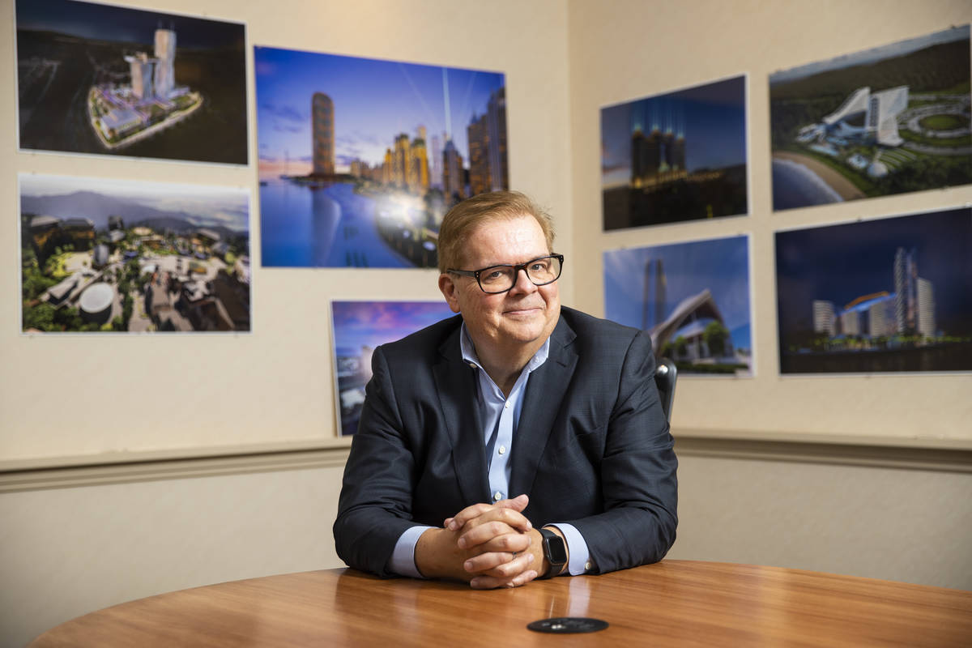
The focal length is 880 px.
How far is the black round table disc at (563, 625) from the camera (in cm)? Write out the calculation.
Edge pixels: (527, 625), (608, 625)
Real size ≈ 11.8 cm
Size in pixels = 608 - 527 = 81 px
Depth = focal length * real size / size in pixels = 880 * 11.8 / 81 = 128.2 cm
